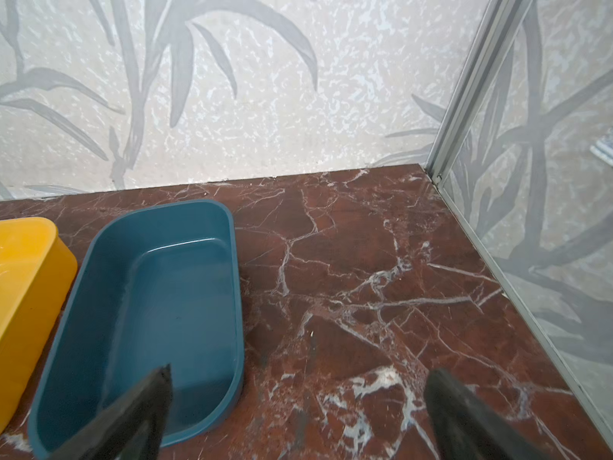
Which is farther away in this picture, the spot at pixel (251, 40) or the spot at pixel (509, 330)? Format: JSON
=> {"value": "spot at pixel (251, 40)"}
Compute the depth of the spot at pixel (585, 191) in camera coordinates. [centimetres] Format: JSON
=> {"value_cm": 29.7}
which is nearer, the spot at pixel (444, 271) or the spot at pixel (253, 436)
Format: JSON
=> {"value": "spot at pixel (253, 436)"}
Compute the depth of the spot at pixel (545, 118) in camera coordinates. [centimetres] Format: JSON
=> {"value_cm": 33.1}
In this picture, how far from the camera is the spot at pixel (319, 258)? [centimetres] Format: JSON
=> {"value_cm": 36.1}
